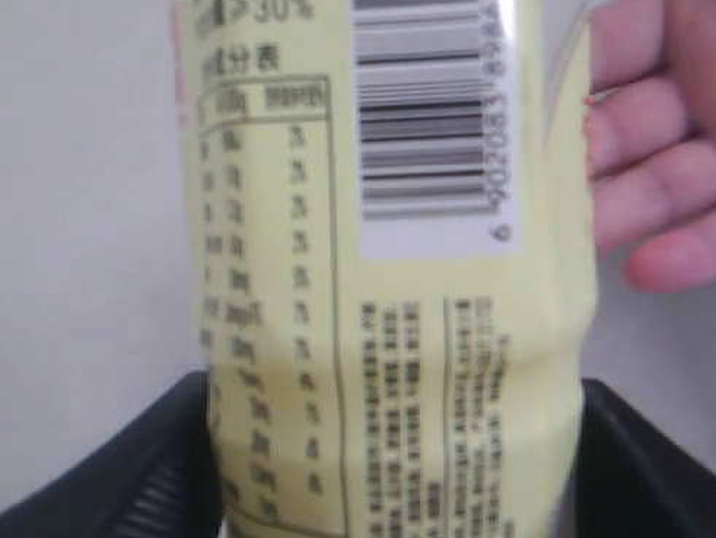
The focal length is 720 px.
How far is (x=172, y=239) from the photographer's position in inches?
12.13

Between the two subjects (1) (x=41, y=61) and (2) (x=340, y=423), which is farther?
(1) (x=41, y=61)

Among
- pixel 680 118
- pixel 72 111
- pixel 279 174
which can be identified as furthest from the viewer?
pixel 72 111

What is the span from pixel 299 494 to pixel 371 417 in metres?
0.014

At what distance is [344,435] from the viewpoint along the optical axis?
0.084m

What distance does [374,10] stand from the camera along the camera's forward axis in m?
0.079

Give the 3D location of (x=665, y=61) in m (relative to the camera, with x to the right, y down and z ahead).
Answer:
(0.085, -0.057, 0.193)

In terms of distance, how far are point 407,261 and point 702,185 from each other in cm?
13.9

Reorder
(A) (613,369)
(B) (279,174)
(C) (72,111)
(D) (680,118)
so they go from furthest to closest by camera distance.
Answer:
1. (C) (72,111)
2. (A) (613,369)
3. (D) (680,118)
4. (B) (279,174)

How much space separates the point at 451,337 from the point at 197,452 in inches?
1.70

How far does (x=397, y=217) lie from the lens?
0.080 metres

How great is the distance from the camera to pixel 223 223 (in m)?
0.085

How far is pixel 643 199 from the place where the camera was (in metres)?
0.192

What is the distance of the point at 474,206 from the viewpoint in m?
0.080

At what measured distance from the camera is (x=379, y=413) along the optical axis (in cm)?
8.3

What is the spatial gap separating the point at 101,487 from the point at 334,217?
4.0 centimetres

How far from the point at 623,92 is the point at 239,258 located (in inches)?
6.00

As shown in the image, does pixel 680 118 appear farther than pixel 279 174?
Yes

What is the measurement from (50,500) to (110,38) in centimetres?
28.5

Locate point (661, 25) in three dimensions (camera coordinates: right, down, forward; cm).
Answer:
(8.2, -6.6, 19.0)

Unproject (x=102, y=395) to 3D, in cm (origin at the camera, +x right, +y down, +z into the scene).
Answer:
(-10.4, 5.2, 30.5)

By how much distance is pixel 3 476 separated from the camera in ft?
1.002

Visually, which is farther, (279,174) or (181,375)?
(181,375)
